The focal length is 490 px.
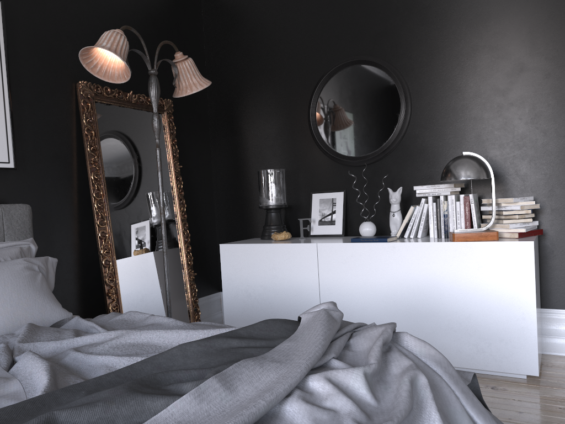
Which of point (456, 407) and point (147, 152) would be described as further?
point (147, 152)

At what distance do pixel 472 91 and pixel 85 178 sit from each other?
2.99 meters

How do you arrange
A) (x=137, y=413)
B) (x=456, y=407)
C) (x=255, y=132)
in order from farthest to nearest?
(x=255, y=132) → (x=456, y=407) → (x=137, y=413)

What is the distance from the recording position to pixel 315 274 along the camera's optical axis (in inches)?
147

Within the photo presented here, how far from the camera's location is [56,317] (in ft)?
8.25

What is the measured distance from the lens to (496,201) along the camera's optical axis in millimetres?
3310

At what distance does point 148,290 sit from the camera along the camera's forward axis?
395 cm

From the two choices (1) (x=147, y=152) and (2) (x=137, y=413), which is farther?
(1) (x=147, y=152)

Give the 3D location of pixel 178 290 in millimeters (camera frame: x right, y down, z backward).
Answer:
(-904, 598, -4251)

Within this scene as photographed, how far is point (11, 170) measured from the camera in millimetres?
3171

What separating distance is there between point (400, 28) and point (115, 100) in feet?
7.70

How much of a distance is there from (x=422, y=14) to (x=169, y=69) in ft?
7.35

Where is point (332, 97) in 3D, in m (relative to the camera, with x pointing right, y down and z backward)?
(0.44, -1.08, -4.25)

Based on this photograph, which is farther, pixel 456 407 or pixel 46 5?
pixel 46 5

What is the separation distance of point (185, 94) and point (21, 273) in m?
1.74

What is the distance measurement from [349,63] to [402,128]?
74cm

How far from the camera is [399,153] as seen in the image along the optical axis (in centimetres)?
402

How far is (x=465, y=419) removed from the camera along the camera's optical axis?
1538mm

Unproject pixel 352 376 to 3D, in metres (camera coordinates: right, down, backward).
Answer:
(0.21, 0.46, -1.46)

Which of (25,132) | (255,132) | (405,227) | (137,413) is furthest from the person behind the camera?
(255,132)

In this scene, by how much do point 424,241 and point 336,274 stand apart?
689mm

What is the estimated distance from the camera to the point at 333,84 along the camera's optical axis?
4.24 metres

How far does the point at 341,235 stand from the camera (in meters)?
4.20
